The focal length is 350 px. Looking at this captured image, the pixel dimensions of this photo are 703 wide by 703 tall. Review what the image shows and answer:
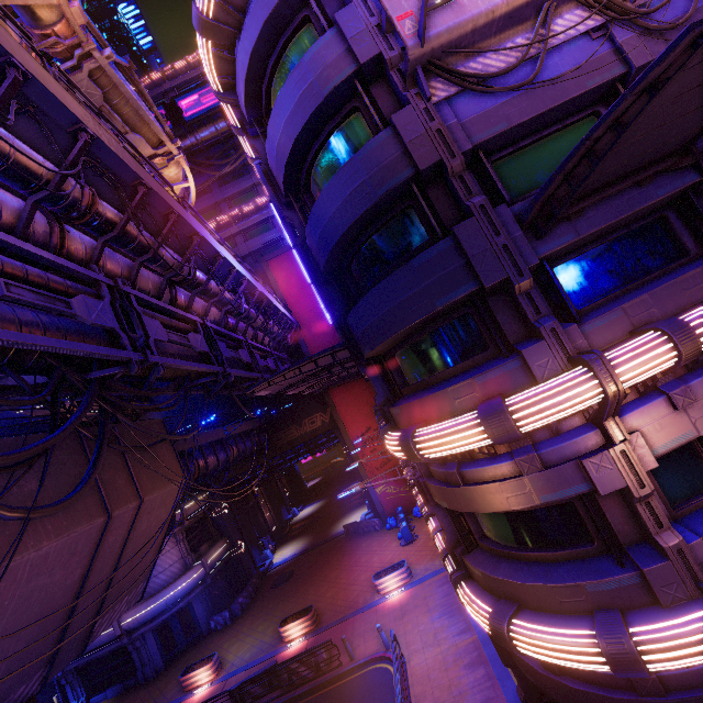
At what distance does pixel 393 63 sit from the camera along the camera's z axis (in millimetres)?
8148

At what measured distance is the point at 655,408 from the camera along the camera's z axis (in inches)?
283

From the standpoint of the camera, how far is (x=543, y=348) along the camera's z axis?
7.20 meters

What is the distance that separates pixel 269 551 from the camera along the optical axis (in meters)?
35.5

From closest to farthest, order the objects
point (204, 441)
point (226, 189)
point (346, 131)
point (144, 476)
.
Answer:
point (346, 131), point (144, 476), point (204, 441), point (226, 189)

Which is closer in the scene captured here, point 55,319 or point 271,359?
point 55,319

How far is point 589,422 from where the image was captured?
7375mm

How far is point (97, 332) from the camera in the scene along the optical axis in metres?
8.57

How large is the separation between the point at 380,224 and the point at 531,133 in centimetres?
416

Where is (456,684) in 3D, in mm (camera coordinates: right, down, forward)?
(3777, 12004, 12656)

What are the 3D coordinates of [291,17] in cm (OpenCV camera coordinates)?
(-161, -897, 943)

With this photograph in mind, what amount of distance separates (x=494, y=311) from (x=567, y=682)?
27.9 ft

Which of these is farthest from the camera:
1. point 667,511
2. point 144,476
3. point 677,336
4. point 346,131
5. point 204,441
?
point 204,441

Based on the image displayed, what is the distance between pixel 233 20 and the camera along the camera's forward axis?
407 inches

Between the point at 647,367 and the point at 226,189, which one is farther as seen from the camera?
the point at 226,189

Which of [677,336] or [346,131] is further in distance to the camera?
[346,131]

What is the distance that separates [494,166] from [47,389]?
11.0 meters

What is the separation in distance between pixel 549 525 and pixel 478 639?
9.68 metres

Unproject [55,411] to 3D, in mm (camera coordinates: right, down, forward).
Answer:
(-5978, 1209, 7098)

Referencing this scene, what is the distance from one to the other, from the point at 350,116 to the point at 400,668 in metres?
20.1

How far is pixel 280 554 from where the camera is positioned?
3566 cm

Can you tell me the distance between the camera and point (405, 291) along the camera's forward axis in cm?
833

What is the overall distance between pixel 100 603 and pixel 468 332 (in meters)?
14.0
